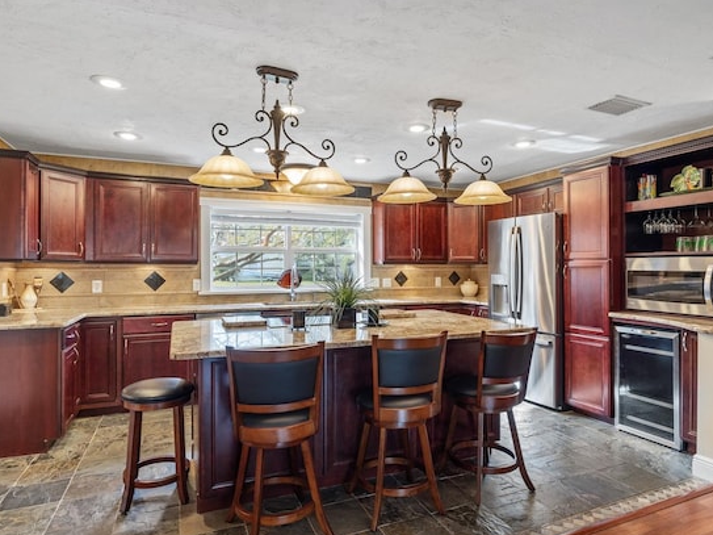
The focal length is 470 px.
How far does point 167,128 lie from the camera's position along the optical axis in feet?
12.6

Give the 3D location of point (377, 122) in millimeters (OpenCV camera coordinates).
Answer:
(167, -1141, 3704)

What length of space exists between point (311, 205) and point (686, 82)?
154 inches

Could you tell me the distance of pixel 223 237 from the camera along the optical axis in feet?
18.1

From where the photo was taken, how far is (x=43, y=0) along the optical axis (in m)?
2.04

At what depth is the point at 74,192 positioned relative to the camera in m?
4.46

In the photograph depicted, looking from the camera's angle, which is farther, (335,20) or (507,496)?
(507,496)

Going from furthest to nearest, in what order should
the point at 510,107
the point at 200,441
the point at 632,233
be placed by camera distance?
the point at 632,233 → the point at 510,107 → the point at 200,441

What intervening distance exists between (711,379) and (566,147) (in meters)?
2.38

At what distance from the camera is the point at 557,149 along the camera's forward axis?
4515mm

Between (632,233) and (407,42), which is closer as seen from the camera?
(407,42)

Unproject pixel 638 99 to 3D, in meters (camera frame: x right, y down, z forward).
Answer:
(1.92, -1.14, 3.16)

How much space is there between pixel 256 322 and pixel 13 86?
2.13 metres

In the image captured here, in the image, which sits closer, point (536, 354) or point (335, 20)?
point (335, 20)

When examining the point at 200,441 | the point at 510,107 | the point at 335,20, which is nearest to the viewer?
the point at 335,20

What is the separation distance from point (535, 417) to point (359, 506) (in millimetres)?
2248

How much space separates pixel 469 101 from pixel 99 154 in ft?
12.0

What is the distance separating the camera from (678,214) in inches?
157

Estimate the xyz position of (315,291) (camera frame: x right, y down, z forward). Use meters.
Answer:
(-0.50, 0.29, 5.77)

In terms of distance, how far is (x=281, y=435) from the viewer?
7.20ft

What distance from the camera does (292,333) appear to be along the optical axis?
2.93 metres

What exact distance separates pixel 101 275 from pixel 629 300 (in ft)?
16.6

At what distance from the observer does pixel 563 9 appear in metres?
2.07
